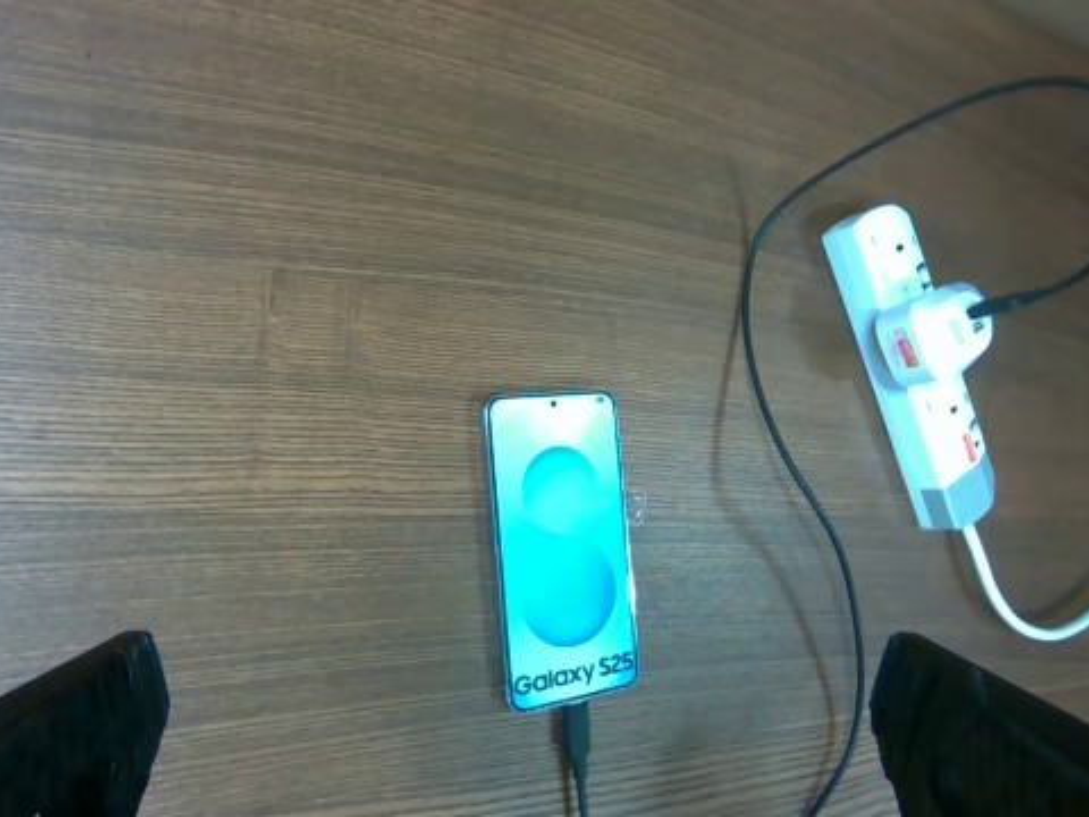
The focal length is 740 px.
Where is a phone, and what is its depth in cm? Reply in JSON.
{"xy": [554, 443], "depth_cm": 35.5}
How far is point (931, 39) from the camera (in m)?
0.529
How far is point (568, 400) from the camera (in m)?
0.360
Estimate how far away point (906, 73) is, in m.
0.512
